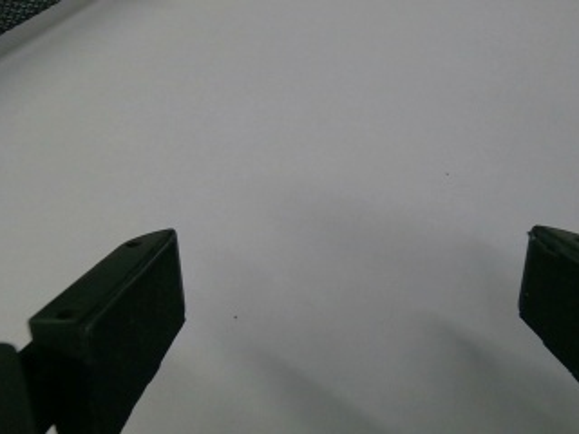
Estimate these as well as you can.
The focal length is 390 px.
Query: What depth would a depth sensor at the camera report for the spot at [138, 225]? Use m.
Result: 0.161 m
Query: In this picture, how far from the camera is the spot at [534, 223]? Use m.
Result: 0.139 m
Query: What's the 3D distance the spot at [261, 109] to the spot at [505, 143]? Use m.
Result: 0.111 m
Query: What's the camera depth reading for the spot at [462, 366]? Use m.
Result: 0.115 m
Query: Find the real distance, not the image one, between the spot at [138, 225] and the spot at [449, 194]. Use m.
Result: 0.124 m
